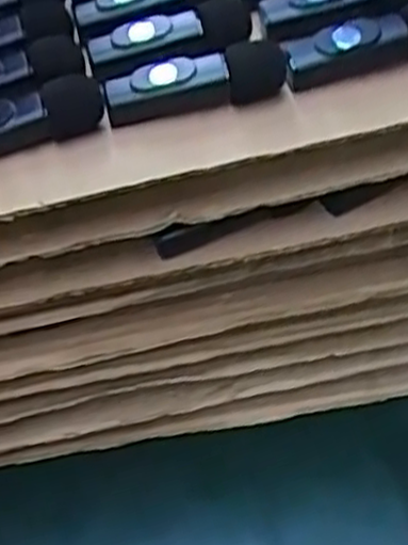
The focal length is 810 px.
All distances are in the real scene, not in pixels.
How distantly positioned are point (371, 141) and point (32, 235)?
122mm

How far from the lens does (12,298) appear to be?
0.305 m

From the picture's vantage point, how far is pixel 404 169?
303 millimetres

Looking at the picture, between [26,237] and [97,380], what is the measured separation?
0.298 feet

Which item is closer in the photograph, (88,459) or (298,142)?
(298,142)

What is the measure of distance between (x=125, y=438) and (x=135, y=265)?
11.2 cm

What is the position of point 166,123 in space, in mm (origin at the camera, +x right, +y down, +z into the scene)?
(-14, -53, 296)

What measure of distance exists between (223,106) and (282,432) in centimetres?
16.7

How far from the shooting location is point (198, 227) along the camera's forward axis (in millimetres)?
302

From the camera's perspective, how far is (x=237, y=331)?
34.5cm

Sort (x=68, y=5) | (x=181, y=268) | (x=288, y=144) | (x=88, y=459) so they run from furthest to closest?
(x=88, y=459), (x=68, y=5), (x=181, y=268), (x=288, y=144)

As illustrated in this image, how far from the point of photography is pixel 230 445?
385 millimetres

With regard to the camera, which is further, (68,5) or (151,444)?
(151,444)

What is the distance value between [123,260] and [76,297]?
0.025 metres

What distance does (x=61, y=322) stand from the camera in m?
0.323

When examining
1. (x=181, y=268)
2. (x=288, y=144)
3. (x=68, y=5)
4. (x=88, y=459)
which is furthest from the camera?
(x=88, y=459)

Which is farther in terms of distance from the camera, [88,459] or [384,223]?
[88,459]

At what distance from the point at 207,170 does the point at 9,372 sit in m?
0.124

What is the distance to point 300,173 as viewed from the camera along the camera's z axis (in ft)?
0.955

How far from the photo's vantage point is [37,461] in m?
0.378

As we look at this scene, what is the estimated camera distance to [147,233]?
0.971 feet

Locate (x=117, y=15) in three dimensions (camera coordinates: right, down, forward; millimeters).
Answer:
(-34, -101, 330)

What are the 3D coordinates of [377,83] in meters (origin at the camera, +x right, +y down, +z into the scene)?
(0.062, -0.067, 0.300)
